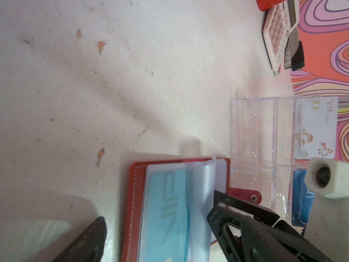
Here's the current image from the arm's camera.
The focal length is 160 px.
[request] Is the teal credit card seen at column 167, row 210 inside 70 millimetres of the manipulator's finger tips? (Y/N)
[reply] Y
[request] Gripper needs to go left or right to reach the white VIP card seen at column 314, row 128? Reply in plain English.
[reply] The answer is right.
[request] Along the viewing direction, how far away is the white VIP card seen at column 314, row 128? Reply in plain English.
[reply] I'd say 241 millimetres.
